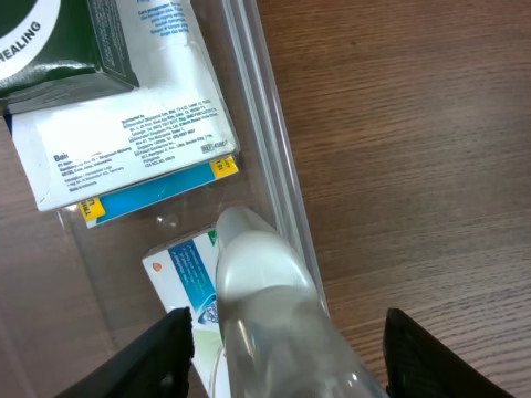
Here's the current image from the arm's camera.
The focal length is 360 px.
1. The green Zam-Buk box at (x=32, y=53) stays put; to reach it, must the container at (x=48, y=300) move farther from the camera or closer to it? Answer in JSON.
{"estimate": "closer"}
2. Gripper needs to line up with the green Zam-Buk box at (x=32, y=53). Right or left? Answer in JSON.
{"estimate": "left"}
3. Which horizontal side of the robot's hand does the container at (x=48, y=300) occupy in the photo? Answer in JSON.
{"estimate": "left"}
